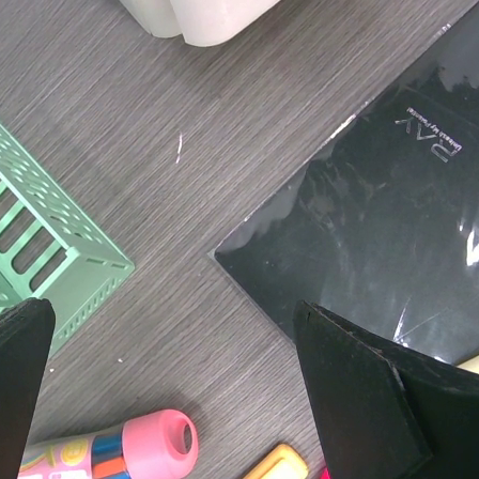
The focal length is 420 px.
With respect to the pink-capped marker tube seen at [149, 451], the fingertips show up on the right side of the frame.
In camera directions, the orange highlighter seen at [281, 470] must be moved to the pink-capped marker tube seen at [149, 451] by 8.1 centimeters to the left, 1.6 centimeters up and 0.9 centimeters back.
